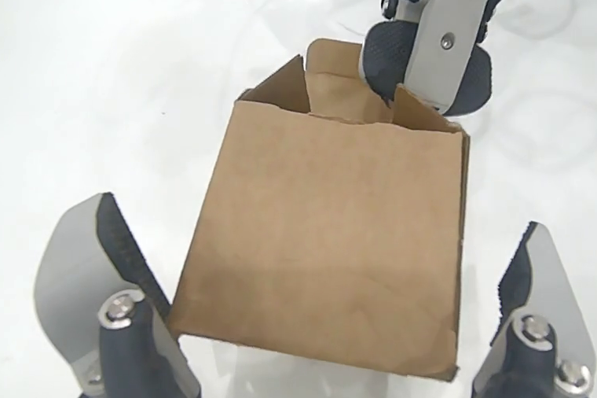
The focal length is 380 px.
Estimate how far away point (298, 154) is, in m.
0.12
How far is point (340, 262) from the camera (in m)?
0.11
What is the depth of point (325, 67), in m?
0.22
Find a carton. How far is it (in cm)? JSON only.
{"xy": [326, 247], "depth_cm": 10.8}
